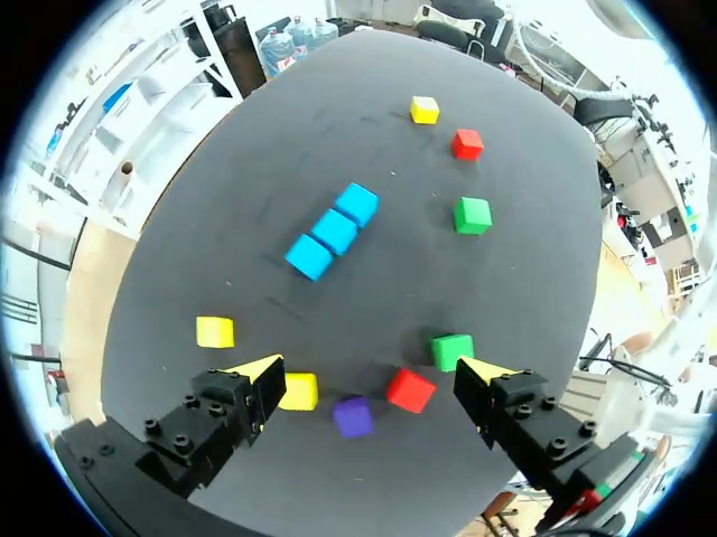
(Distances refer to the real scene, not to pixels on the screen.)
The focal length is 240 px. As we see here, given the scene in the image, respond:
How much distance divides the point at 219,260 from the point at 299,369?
0.160 m

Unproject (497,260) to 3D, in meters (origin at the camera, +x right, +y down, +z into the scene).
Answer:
(0.149, -0.015, 0.244)

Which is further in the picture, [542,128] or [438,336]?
[542,128]

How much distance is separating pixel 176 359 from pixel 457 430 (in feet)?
1.160

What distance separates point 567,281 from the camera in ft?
0.787

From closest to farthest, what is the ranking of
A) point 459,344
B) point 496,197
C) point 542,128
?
point 459,344 < point 496,197 < point 542,128

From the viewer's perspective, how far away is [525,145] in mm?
286

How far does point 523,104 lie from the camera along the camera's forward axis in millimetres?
316

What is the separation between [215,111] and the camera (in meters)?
1.021

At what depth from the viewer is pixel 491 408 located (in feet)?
0.216

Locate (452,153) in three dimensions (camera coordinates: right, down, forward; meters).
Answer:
(0.111, -0.161, 0.274)

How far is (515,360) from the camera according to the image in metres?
0.220

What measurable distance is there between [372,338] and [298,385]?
0.280 feet

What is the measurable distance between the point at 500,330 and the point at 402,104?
346mm

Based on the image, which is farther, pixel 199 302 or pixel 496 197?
pixel 496 197

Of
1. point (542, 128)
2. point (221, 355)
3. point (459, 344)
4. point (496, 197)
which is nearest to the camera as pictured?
point (459, 344)

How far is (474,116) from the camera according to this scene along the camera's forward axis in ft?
0.966

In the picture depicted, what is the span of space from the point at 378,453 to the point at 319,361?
0.123m

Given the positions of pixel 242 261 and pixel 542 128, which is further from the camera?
pixel 542 128

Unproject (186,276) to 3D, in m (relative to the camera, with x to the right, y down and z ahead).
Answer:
(-0.236, 0.004, 0.238)

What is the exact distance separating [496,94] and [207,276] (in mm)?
583

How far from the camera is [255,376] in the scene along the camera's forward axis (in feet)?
0.257

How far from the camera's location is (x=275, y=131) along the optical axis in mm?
284
